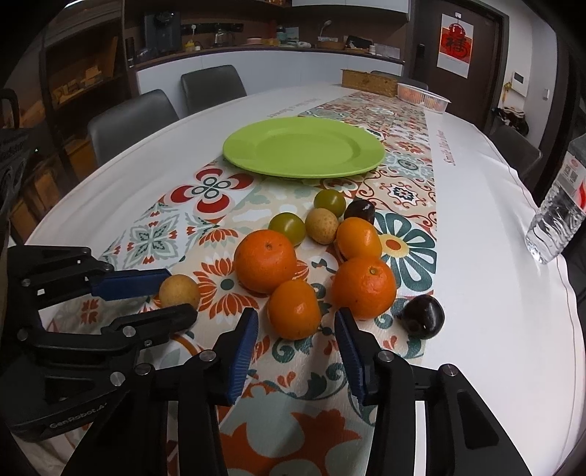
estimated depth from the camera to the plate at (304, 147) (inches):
11.4
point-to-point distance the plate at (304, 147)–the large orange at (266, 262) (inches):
8.8
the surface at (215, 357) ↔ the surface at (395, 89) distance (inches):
44.6
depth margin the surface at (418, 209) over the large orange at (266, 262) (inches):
3.3
